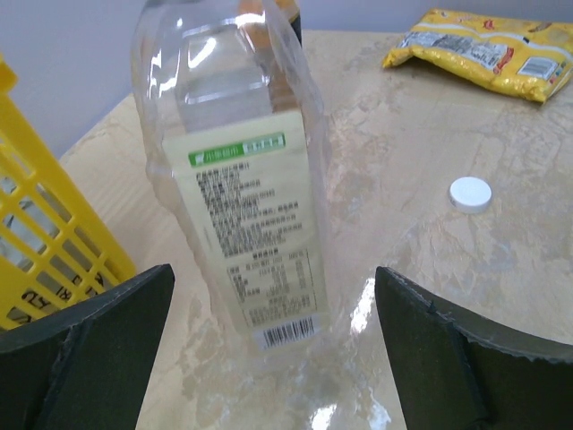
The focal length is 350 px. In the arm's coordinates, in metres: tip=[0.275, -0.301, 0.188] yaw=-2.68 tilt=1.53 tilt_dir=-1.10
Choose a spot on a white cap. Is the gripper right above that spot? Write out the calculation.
White cap: pixel (470, 193)
Where the gripper would land: (329, 383)
Gap right in the image ≈ 0.158 m
Gap up in the image ≈ 0.166 m
Image right, in the arm's axes = (cos(yaw), sin(yaw)) = (cos(-2.68), sin(-2.68)) = (-0.895, -0.445)
Image up, in the arm's axes = (-sin(yaw), cos(yaw)) = (0.445, -0.895)
Move = gap right × image right + gap up × image up = 0.158 × (-0.895, -0.445) + 0.166 × (0.445, -0.895) = (-0.068, -0.219) m
Goal = tip + move = (0.275, -0.301) + (-0.068, -0.219) = (0.207, -0.520) m
Distance to move = √((-0.068)² + (-0.219)²) = 0.229 m
Lined up (within 0.02 m)? 0.229 ≥ 0.02, so no
